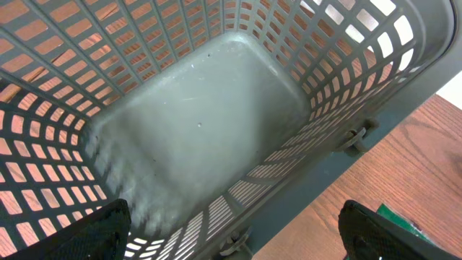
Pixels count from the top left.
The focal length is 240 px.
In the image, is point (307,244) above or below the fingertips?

Below.

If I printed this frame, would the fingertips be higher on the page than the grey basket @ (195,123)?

No.

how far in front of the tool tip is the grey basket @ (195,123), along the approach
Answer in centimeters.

About 29.4 centimeters.

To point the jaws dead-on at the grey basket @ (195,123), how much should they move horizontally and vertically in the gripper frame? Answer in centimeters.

Left by 6.3 centimeters, then down by 9.4 centimeters.

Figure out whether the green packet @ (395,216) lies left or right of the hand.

Right.

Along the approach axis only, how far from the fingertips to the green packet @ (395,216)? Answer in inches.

About 8.9 inches.

